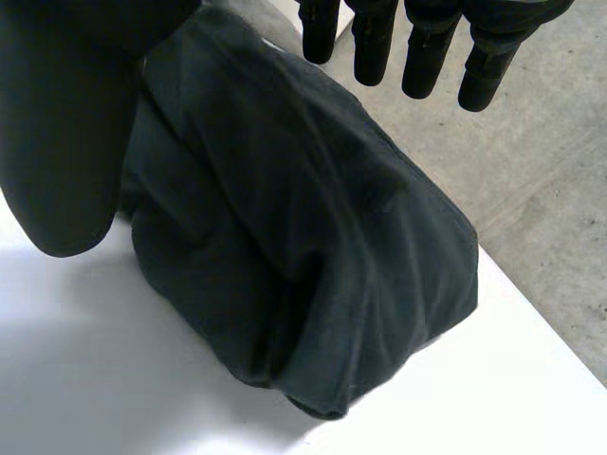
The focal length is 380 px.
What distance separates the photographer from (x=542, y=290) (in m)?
0.617

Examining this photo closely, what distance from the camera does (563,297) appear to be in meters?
0.598

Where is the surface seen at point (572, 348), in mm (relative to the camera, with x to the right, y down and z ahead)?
(429, 196, 584)

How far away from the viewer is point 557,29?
62.9cm

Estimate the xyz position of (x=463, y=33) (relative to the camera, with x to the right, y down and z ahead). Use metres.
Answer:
(0.322, -0.377, 0.732)

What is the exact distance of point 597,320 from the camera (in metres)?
0.568

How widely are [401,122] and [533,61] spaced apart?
254 mm

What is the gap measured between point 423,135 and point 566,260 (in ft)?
1.132

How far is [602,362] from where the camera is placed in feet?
1.838

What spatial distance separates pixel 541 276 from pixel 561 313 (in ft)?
0.209

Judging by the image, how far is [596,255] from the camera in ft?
1.888

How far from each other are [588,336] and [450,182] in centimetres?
33.6

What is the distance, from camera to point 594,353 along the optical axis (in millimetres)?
568

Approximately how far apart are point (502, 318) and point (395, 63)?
0.604 metres

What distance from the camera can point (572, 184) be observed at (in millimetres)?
602

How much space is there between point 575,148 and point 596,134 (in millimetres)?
33

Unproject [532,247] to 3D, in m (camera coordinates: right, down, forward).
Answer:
(0.395, 0.040, 0.631)

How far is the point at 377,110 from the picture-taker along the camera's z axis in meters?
0.843
